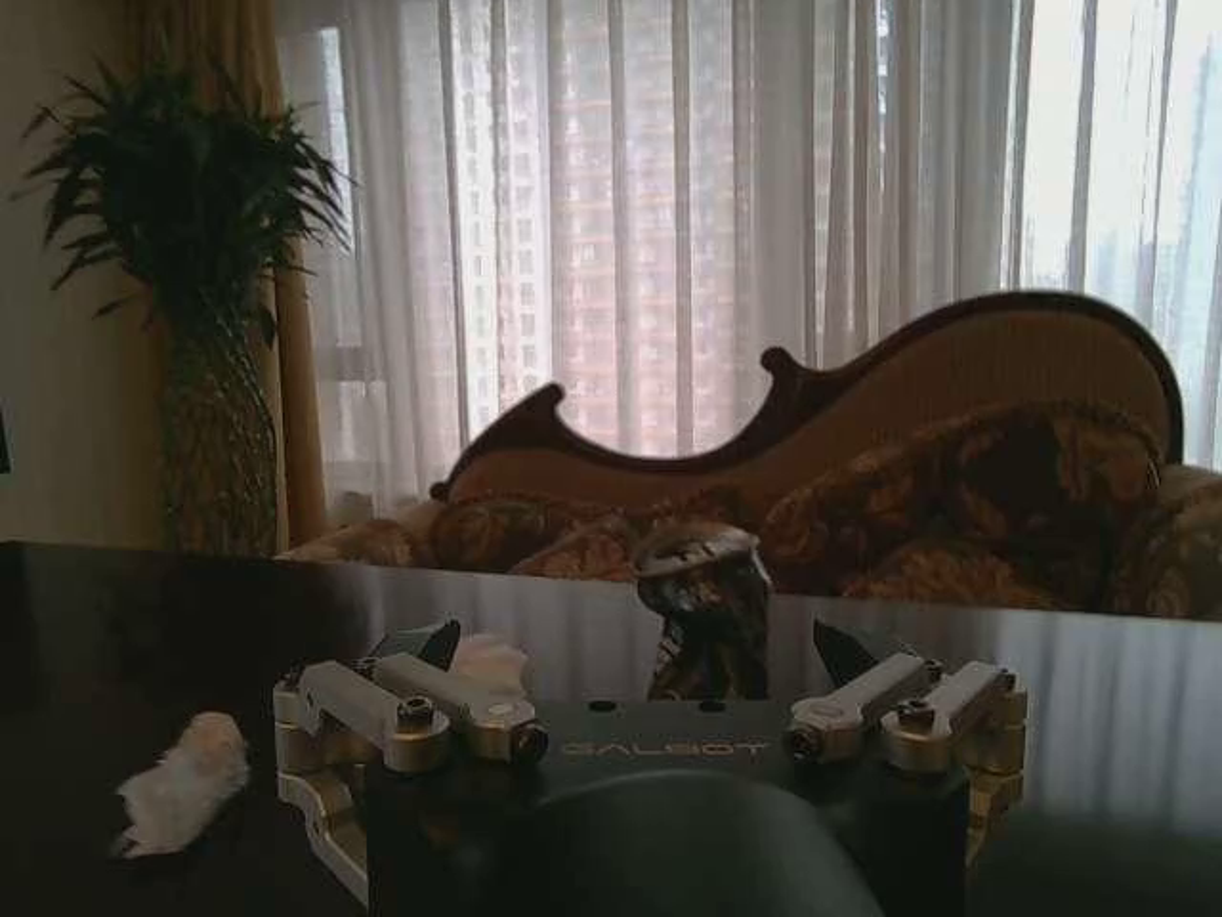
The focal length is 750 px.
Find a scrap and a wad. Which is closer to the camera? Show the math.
Scrap: pixel (182, 780), depth ≈ 28.9 cm
Wad: pixel (491, 661), depth ≈ 35.5 cm
Depths: 28.9 < 35.5
Closer: scrap
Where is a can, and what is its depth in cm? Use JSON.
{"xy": [705, 575], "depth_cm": 29.5}
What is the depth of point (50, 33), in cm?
229.9
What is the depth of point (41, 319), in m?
2.31
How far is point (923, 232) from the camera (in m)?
2.11
